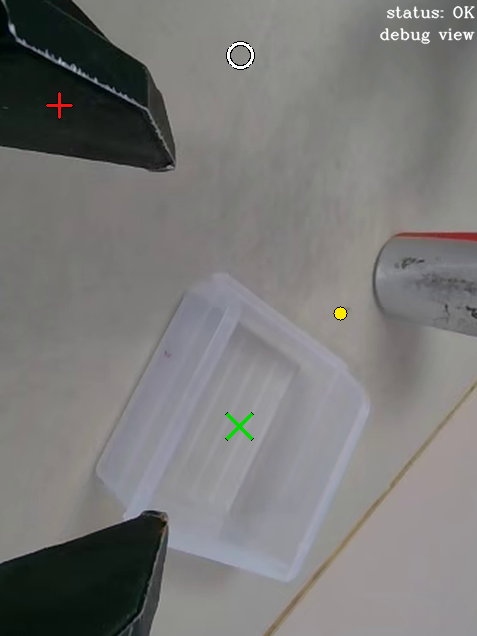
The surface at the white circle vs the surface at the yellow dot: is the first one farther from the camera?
No
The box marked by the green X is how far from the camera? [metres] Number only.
0.283
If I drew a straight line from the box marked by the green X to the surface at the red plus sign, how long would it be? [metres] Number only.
0.230
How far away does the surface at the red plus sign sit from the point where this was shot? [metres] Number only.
0.068
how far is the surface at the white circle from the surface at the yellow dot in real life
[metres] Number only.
0.146
